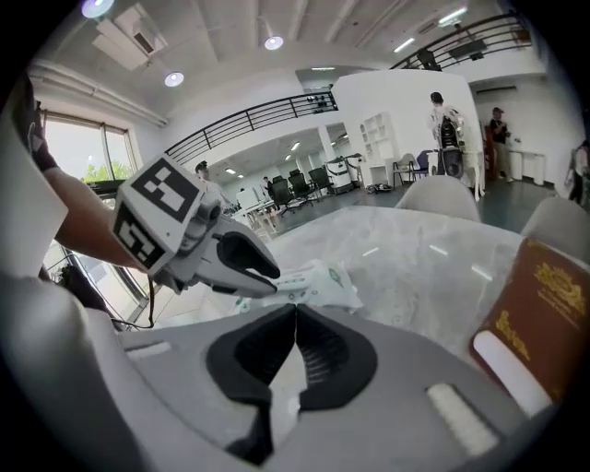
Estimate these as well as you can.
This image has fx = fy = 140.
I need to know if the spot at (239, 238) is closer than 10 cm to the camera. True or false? false
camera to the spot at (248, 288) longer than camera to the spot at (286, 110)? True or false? false
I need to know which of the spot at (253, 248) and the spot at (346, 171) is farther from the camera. the spot at (346, 171)
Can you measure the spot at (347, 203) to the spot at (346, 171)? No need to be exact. 151 cm
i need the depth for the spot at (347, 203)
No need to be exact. 329 cm
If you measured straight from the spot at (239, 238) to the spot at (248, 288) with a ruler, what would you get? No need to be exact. 7 cm
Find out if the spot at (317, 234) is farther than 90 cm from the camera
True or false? false
